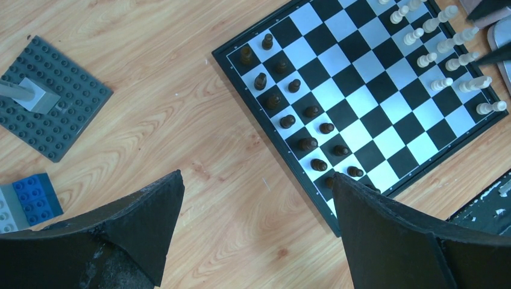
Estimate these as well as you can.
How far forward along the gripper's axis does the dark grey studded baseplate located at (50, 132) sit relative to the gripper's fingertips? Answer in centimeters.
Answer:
16.1 cm
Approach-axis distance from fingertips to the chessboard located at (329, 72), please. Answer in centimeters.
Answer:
23.5 cm
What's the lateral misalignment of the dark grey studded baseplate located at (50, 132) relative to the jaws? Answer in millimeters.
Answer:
Left: 292 mm
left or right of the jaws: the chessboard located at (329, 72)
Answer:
Right
